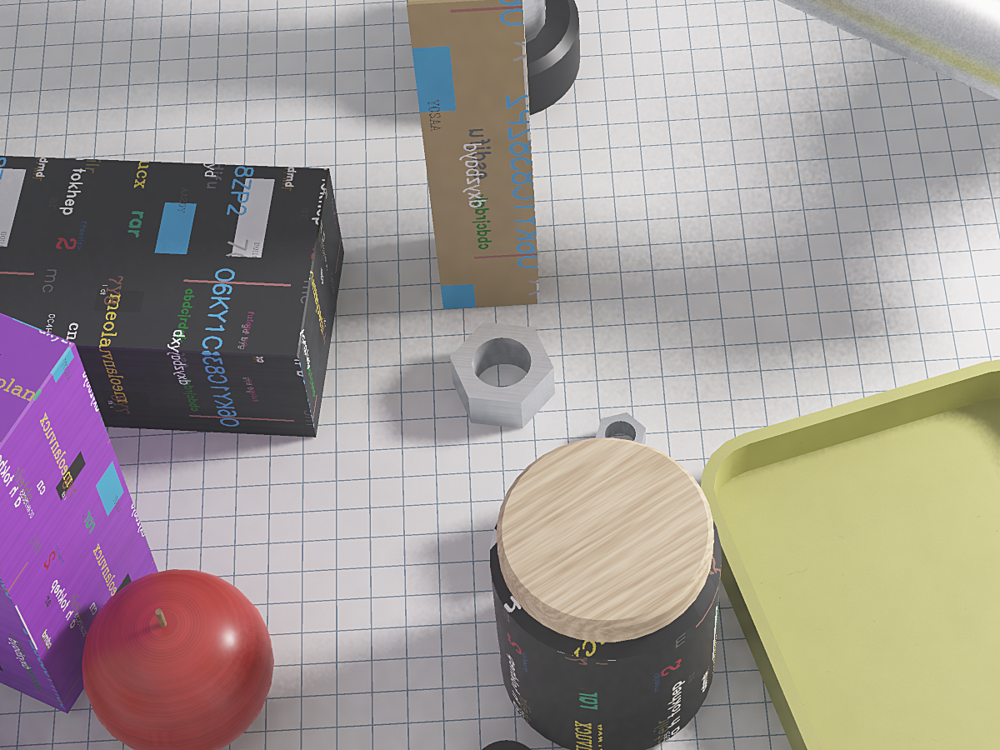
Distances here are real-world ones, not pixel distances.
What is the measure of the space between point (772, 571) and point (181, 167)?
303mm

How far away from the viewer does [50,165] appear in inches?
38.60

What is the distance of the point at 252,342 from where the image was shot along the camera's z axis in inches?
36.43

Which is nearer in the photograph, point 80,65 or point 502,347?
point 502,347

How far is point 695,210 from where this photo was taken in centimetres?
102.9

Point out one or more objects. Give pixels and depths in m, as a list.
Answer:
- jar (606, 595): 0.801 m

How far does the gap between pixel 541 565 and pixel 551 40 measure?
320 millimetres

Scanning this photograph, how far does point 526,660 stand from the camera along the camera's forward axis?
33.02 inches

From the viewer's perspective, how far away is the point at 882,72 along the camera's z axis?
1067 mm

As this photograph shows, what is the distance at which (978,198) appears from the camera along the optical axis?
3.362 ft

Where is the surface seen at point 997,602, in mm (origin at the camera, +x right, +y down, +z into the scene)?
(198, 91, 912)

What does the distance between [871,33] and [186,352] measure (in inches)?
11.84

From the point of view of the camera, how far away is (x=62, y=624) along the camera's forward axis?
873 mm

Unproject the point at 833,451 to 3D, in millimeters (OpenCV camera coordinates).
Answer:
(139, 32, 953)

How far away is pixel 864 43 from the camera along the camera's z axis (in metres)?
1.077

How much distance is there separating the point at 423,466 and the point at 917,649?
0.218 meters

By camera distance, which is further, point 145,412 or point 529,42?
point 529,42

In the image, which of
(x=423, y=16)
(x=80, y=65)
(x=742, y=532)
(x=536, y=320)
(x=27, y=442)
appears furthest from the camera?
(x=80, y=65)
